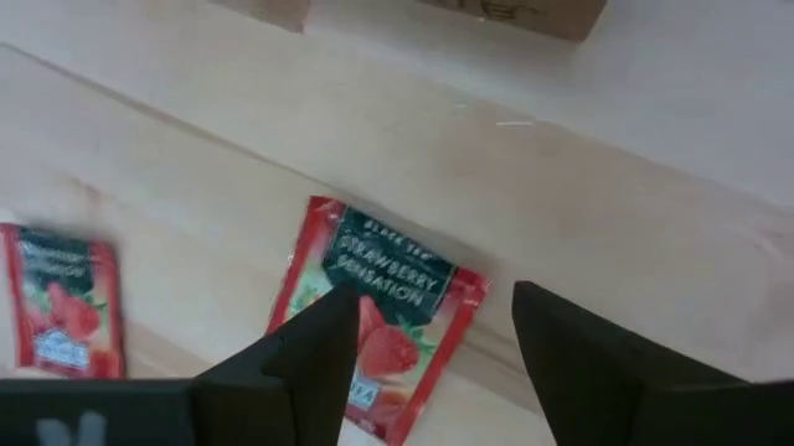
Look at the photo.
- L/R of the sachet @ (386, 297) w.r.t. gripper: Left
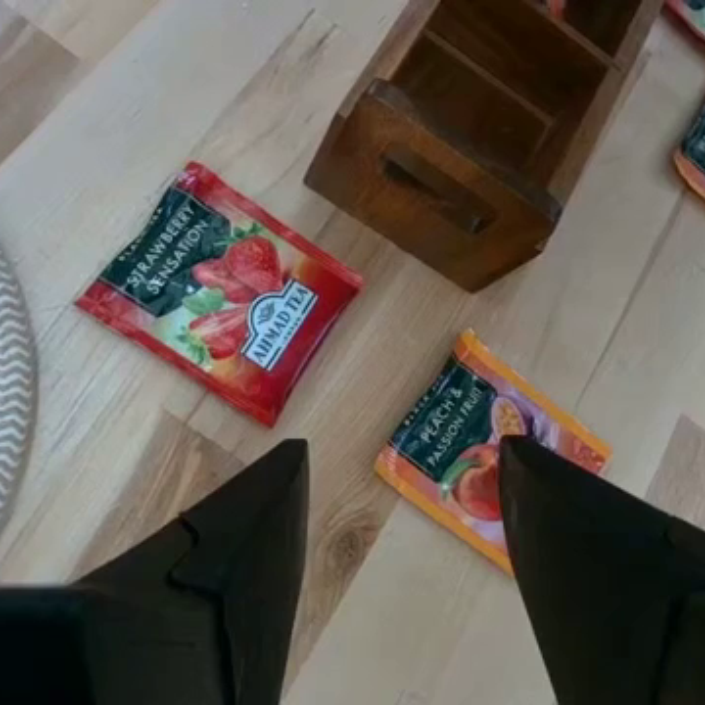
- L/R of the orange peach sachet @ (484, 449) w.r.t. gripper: Right
